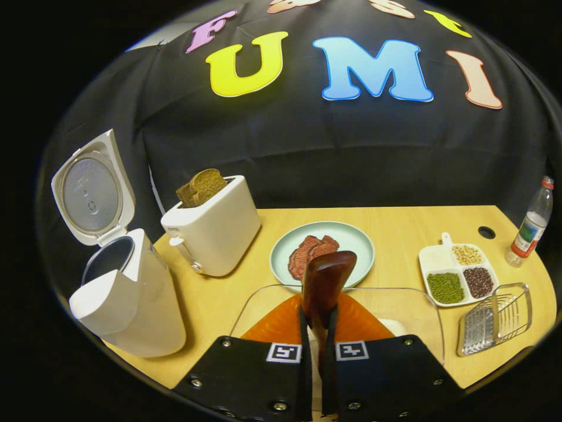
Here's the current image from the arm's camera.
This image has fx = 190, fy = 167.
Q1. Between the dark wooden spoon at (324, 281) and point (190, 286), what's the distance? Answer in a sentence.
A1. The dark wooden spoon at (324, 281) and point (190, 286) sit about 402 millimetres from each other.

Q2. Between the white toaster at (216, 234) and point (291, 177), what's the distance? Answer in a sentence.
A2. The white toaster at (216, 234) and point (291, 177) sit about 360 millimetres from each other.

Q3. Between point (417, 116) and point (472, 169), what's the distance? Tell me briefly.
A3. Point (417, 116) and point (472, 169) sit about 287 millimetres from each other.

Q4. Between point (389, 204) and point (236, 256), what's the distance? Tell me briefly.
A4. Point (389, 204) and point (236, 256) sit about 504 millimetres from each other.

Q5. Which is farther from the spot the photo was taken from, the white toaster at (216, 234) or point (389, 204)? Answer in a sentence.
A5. Of the white toaster at (216, 234) and point (389, 204), the more distant from the viewpoint is point (389, 204).

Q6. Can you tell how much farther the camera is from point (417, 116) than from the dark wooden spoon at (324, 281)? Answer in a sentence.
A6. Point (417, 116) sits deeper in the scene than the dark wooden spoon at (324, 281), by 293 millimetres.

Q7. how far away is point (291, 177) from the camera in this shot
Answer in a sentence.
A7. From the viewpoint of this photo, point (291, 177) is 612 millimetres away.

